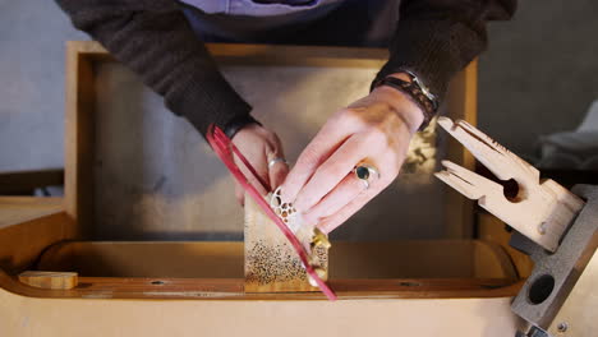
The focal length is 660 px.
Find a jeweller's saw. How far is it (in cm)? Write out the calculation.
Location: (261, 202)
Edges: (210, 127), (334, 299)
Size in the image = √((334 − 210)² + (299 − 127)²) = 212 px
Actual size ≈ 18.5 cm
Distance from the camera = focal length × actual size ÷ size in the image = 660 × 18.5 ÷ 212 = 57.6 cm
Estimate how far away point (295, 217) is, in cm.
59.0
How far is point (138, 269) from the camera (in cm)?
79.2
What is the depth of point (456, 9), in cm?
72.3
